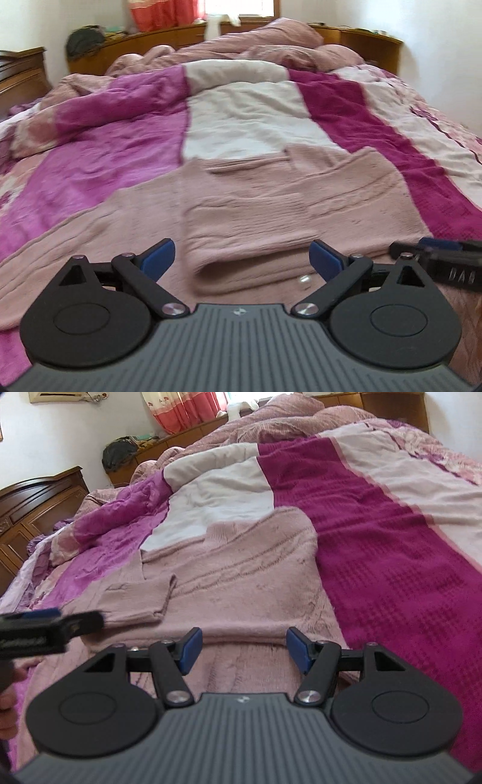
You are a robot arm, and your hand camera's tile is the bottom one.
Out of the point at (303, 461) and the point at (159, 617), the one further from the camera is the point at (303, 461).
Out of the point at (421, 504) and the point at (254, 484), the one further from the camera is the point at (254, 484).
Out of the point at (404, 448) and the folded sleeve @ (136, 600), the one further from the camera is the point at (404, 448).
Out of the point at (314, 517) and the sweater @ (256, 578), the one further from the camera is the point at (314, 517).
In camera coordinates, the point at (128, 615) has a depth of 22.8 centimeters.
